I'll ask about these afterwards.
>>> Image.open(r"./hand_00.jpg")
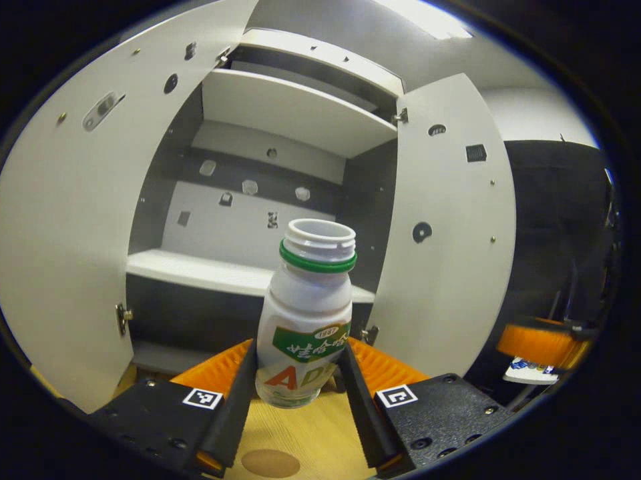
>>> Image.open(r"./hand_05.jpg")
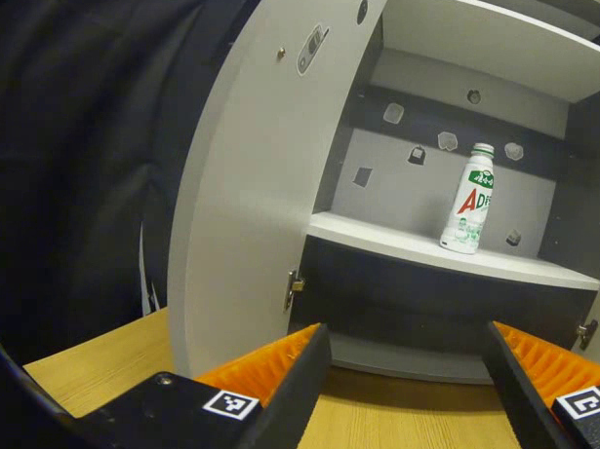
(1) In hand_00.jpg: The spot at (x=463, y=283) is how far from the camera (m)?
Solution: 0.258 m.
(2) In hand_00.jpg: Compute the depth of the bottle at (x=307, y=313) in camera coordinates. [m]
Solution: 0.089 m, roughly.
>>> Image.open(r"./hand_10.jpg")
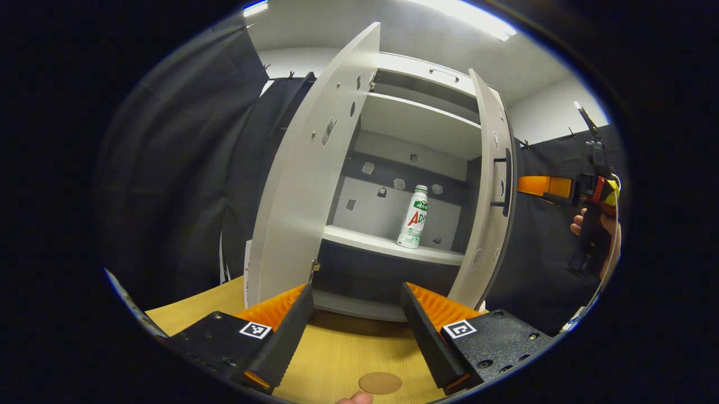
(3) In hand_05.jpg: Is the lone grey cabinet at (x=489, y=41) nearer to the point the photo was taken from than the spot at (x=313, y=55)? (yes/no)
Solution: No
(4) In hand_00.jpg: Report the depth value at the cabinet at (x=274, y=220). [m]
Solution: I'd say 0.604 m.
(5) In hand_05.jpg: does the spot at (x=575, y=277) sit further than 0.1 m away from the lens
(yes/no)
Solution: Yes
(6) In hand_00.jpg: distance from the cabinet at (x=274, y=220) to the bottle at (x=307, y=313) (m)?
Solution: Roughly 0.540 m.
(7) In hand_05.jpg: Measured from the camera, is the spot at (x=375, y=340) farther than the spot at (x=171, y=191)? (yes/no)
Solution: No
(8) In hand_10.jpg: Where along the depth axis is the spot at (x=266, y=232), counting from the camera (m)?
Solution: Around 0.142 m.
